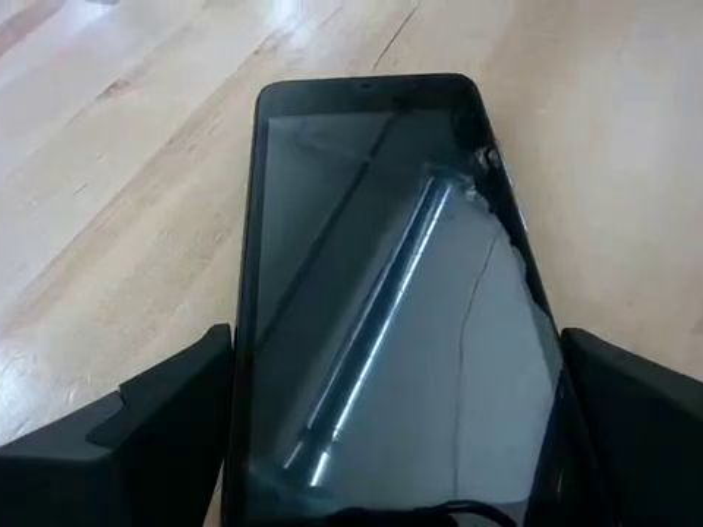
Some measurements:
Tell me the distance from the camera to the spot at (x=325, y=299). Approximately 9.8 cm.
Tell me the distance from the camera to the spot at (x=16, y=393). Approximately 12.2 cm.
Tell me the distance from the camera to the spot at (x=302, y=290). Approximately 10.0 cm.
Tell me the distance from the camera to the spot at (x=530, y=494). Approximately 8.0 cm.
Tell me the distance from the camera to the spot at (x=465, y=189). Approximately 11.0 cm.
